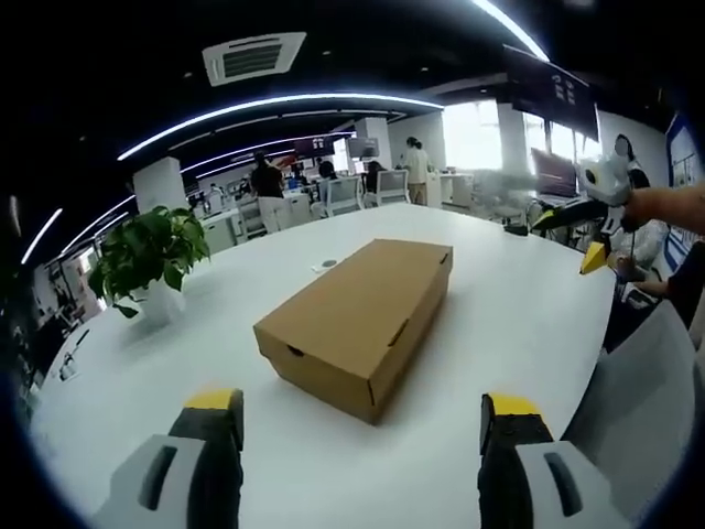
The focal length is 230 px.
Is it more than 20 cm from the camera to the big white table at x=517, y=321? True or false?
Answer:
true
does pixel x=365, y=321 exceed 50 cm in distance from the camera
True or false?
Answer:
false
Could you check which is nearer to the camera, pixel x=239, y=445 or the brown shoe box at x=358, y=322?
Answer:
pixel x=239, y=445
Based on this photo, what's the distance between the big white table at x=517, y=321 and the brown shoe box at x=358, y=322? Measure in cm. Digits only.
Answer:
27.3
